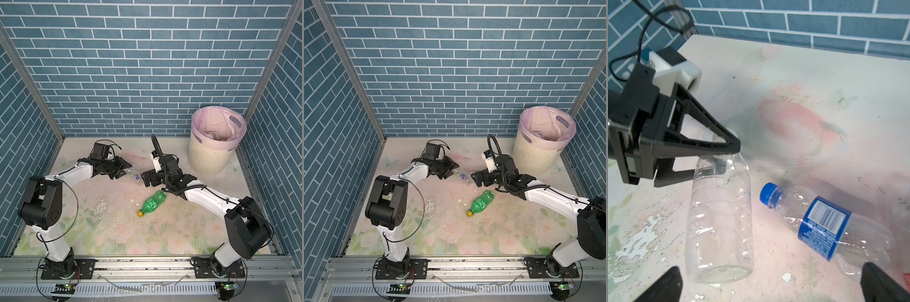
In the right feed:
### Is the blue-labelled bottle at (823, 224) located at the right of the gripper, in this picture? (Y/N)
Y

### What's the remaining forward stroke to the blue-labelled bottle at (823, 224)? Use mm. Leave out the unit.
87

